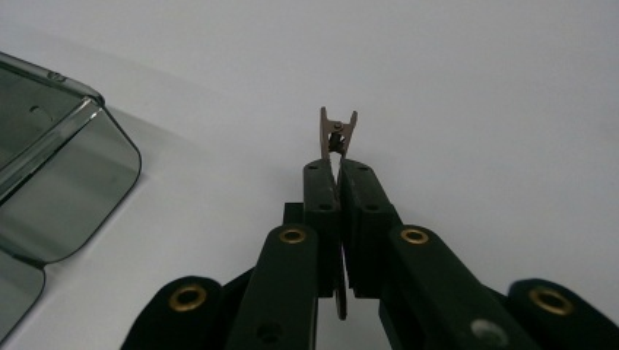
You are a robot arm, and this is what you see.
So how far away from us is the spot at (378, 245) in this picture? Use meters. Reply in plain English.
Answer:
Around 0.078 m.
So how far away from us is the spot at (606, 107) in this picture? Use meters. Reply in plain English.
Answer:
Around 0.173 m.
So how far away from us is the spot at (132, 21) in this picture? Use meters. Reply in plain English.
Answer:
Around 0.228 m.
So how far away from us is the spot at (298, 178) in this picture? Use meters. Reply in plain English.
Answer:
Around 0.155 m.
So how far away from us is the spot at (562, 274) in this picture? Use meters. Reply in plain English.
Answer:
Around 0.128 m.
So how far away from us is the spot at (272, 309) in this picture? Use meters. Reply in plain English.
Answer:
Around 0.052 m.
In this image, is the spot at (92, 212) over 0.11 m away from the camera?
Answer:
yes
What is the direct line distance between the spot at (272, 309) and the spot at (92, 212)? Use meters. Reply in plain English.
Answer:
The distance is about 0.125 m.
